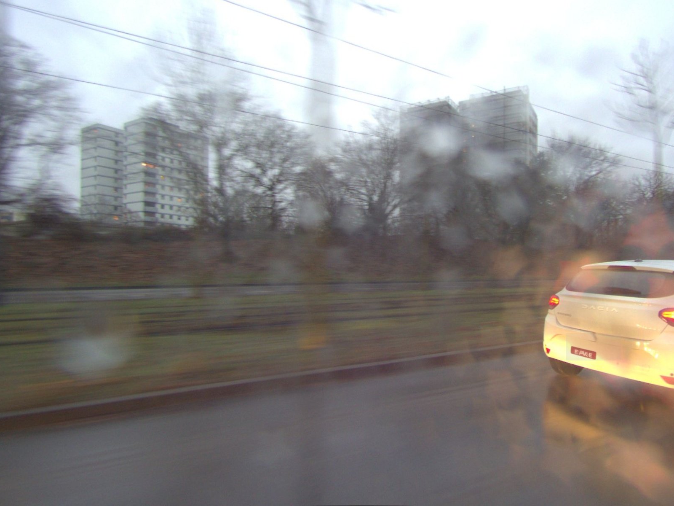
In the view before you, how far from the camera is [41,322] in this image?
26.4 ft

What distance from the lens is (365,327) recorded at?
770 centimetres

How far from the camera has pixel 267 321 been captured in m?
8.15

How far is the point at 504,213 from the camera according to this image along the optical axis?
38541 mm

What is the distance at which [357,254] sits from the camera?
3194 cm

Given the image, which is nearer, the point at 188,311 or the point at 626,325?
the point at 626,325

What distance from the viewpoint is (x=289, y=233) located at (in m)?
34.3

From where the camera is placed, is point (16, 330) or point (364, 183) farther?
point (364, 183)

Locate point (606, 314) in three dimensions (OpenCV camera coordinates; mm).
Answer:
(2582, 562, 3797)

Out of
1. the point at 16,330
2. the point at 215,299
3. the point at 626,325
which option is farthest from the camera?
the point at 215,299

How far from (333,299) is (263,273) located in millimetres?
13905

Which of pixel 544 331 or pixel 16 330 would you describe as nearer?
pixel 544 331

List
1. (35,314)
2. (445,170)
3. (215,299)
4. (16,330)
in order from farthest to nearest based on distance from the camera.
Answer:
1. (445,170)
2. (215,299)
3. (35,314)
4. (16,330)

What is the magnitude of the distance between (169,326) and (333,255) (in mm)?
23724

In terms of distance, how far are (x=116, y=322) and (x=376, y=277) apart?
2033 cm

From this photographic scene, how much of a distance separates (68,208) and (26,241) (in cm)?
364

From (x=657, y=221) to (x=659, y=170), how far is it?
1.36m

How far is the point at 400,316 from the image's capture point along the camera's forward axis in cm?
915

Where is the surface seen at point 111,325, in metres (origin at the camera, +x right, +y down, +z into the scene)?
(-3.98, 1.24, 7.65)

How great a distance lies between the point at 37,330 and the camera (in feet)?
23.2

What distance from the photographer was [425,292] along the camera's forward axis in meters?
15.2

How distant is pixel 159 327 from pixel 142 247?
1972 centimetres

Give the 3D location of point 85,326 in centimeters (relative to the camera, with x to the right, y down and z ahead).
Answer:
(-429, 121, 741)
